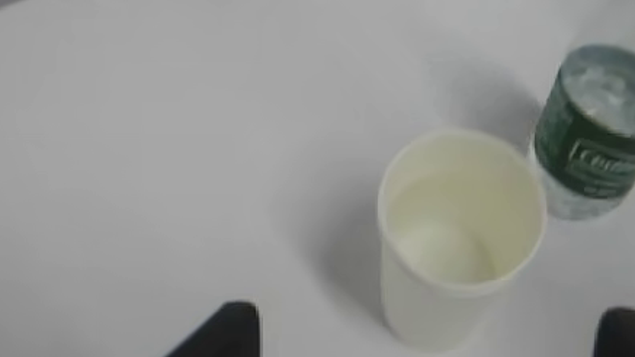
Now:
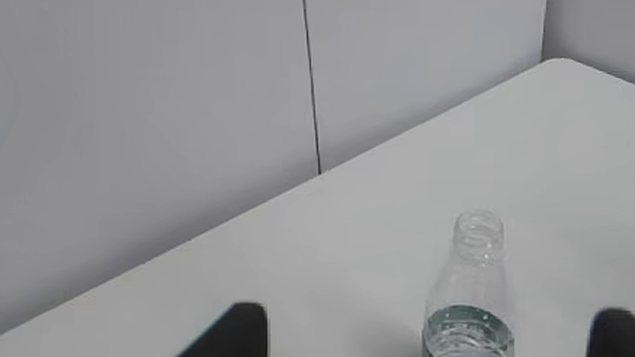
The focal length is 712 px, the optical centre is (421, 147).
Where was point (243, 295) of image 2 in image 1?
[300, 4]
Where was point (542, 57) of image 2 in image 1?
out of view
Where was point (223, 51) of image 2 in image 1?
out of view
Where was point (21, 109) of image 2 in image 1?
out of view
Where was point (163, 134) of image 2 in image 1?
out of view
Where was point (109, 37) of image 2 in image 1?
out of view
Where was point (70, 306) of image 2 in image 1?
out of view
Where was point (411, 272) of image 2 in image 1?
[508, 4]
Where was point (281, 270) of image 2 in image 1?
out of view
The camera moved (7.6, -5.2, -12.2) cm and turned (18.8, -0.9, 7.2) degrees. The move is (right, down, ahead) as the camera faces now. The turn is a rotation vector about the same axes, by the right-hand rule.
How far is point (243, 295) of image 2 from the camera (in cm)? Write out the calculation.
In image 1: (300, 4)
Lens distortion: small
Corrected for the turn = (300, 4) rotated by (-18.8, 0.9, -7.2) degrees = (310, 255)
Disparity in x = 310 - 243 = 67 px
Pixels from centre = 310 - 421 = -111 px
Depth = (focal length * move right - pixels from centre * move ahead) / disparity = (712 * 7.6 - (-111) * (-12.2)) / 67 = (5411.2 - 1354.2) / 67 = 4057 / 67 = 60.6 cm
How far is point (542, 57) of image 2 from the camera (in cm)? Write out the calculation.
In image 1: out of view, so can't triangulate
Depth by eye ~ 106.9 cm
